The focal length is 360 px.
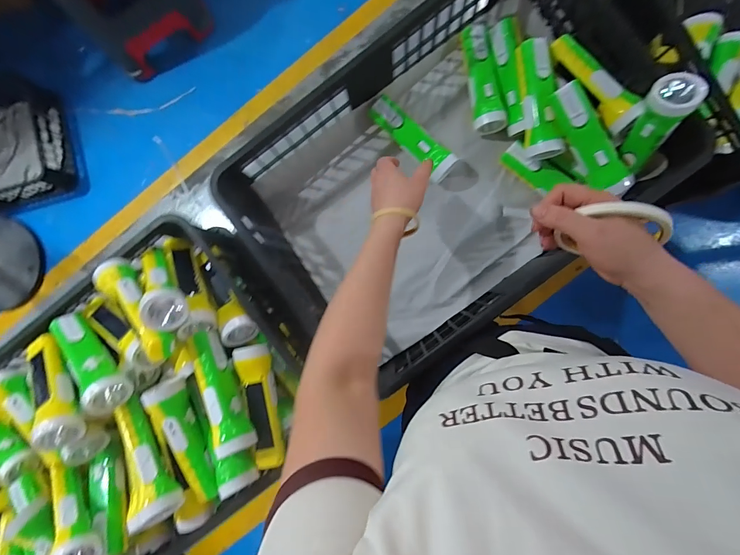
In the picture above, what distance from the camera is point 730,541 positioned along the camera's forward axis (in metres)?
0.139

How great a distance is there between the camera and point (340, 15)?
1397 millimetres

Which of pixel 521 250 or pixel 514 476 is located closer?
pixel 514 476

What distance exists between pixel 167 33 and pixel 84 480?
1.489 meters

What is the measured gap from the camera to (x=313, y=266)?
0.633 meters

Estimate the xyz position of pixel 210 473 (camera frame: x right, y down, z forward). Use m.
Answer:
(-0.218, 0.268, 0.485)

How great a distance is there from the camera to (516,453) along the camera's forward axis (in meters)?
0.187

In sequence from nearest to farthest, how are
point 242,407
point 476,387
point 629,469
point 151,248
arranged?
point 629,469
point 476,387
point 242,407
point 151,248

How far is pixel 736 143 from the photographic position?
0.480 meters

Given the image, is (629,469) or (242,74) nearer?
(629,469)

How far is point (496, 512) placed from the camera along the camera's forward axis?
0.554 ft

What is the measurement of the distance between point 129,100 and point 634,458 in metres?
1.880

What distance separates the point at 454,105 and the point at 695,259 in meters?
1.246

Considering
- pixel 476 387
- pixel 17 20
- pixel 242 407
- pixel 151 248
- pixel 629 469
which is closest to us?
pixel 629 469

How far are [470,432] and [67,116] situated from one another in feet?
6.613

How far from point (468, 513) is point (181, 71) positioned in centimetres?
177.2

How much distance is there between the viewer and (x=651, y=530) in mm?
150

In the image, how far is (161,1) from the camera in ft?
4.054

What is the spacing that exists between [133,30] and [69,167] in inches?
24.05

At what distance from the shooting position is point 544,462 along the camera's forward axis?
0.180 meters

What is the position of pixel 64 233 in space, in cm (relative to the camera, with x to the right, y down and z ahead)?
(-126.0, -18.0, 146.6)

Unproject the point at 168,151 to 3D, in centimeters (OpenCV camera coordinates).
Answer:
(-81.4, -50.7, 143.6)

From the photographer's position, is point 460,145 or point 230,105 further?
point 230,105
